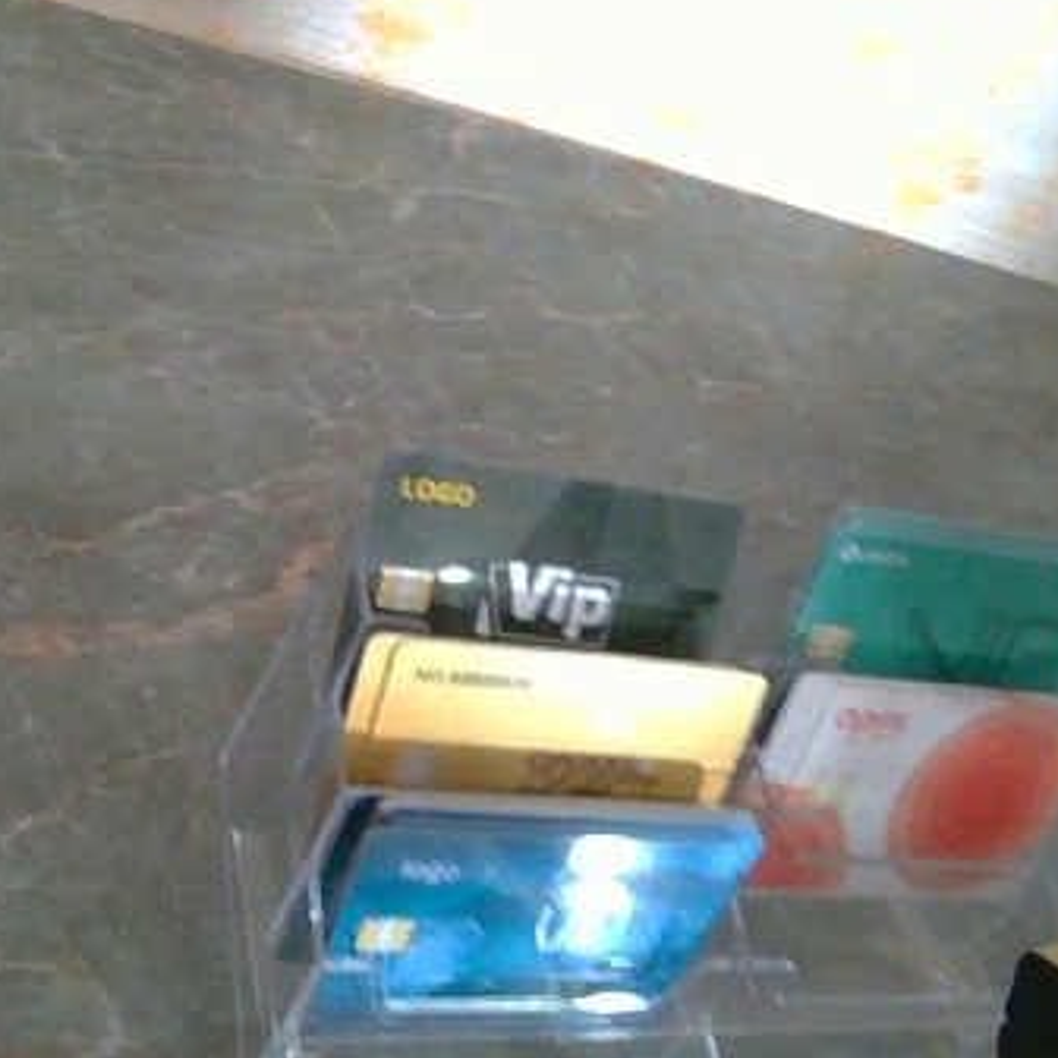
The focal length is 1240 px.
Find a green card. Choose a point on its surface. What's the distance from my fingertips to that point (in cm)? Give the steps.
Where the fingertips would meet: at (384, 1018), depth ~ 9.4 cm
Green card: at (952, 596), depth ~ 27.9 cm
Forward = object depth - fingertip depth = 27.9 - 9.4 = 18.5 cm
Right of the fingertips ~ 13.1 cm
Down from the fingertips ~ -2.7 cm
Straight-line distance = sqrt(forward**2 + right**2 + down**2) = sqrt(18.5**2 + 13.1**2 + (-2.7)**2) = 22.8 cm
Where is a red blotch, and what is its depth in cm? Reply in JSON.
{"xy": [933, 785], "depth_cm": 28.5}
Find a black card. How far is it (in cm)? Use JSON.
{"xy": [555, 565], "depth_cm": 25.3}
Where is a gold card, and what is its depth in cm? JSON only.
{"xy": [549, 719], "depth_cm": 24.7}
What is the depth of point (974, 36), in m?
0.56
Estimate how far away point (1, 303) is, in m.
0.38
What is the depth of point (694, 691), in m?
0.26
